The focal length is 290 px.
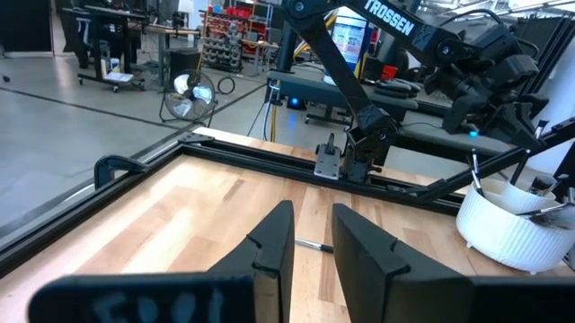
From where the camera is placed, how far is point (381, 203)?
1.824 ft

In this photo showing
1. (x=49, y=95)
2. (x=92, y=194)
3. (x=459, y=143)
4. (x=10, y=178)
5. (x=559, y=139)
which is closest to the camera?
(x=92, y=194)

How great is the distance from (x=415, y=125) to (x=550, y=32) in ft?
10.93

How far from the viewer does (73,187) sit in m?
1.74

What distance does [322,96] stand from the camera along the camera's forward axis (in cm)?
85.3

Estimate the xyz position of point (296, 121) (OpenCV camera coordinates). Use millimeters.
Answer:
(80, -502, 3436)

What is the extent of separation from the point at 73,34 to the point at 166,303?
4.86m

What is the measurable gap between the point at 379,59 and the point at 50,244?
863mm

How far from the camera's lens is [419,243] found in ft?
1.51

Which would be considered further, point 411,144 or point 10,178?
point 10,178

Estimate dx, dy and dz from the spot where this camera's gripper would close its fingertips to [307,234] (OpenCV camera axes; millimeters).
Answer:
(16, 86, 324)

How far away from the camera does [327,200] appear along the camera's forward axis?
1.752 ft

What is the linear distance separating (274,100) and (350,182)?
0.51 metres

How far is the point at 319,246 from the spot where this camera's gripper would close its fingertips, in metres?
0.32

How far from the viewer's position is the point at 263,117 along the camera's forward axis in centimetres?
110.7

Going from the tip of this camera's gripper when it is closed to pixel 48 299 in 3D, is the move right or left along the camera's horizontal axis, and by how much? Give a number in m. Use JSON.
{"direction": "left", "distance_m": 0.040}

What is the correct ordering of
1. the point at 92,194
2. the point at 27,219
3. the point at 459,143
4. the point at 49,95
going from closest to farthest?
the point at 92,194
the point at 459,143
the point at 27,219
the point at 49,95

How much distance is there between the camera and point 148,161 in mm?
515

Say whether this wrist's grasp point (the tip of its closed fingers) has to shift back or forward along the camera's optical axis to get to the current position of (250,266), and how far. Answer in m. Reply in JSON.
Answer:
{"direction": "back", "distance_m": 0.049}

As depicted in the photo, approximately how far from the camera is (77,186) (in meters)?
1.77

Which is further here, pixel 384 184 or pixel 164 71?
pixel 164 71

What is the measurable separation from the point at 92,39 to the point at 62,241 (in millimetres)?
4190

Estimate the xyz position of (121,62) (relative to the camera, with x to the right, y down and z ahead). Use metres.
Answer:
(-2.172, -1.315, 3.718)

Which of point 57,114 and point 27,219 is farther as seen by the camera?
point 57,114

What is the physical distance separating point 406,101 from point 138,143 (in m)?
2.30

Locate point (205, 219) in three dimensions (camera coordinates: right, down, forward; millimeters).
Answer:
(-124, 81, 424)

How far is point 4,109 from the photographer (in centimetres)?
260.4
